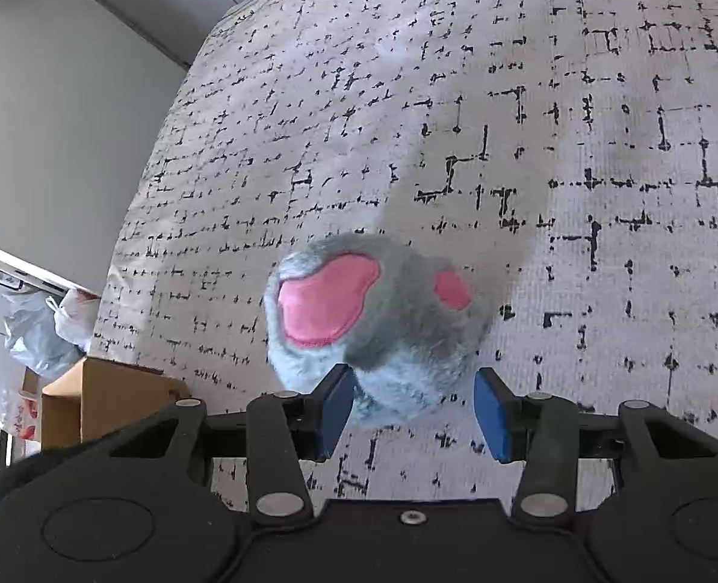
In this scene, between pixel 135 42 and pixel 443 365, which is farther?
pixel 135 42

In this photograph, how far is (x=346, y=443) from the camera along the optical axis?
0.232m

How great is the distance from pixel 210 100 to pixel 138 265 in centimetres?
21.7

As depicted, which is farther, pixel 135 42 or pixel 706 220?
pixel 135 42

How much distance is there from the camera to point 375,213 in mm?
265

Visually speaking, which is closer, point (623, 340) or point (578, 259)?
point (623, 340)

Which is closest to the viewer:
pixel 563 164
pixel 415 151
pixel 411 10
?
pixel 563 164

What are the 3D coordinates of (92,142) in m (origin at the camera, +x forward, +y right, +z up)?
(1.269, -0.917, 0.482)

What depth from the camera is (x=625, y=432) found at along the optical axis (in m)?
0.073

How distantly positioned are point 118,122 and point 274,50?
3.970 ft

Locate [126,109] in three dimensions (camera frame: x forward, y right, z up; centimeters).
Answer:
(135.3, -84.6, 62.3)

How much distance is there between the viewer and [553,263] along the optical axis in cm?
19.1

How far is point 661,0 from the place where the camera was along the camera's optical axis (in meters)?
0.185

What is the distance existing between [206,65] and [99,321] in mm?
376

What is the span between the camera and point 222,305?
1.155ft

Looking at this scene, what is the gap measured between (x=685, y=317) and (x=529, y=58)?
0.578 ft

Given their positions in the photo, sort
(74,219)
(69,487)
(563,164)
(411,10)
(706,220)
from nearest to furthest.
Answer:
(69,487), (706,220), (563,164), (411,10), (74,219)

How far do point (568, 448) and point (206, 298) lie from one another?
1.131 feet

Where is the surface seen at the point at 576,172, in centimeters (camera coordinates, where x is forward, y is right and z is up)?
(19.4, 10.5, 5.7)

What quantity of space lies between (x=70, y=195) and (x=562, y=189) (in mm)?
1492

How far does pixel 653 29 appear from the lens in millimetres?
185

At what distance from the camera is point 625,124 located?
18.5 centimetres

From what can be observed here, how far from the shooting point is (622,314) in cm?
16.7
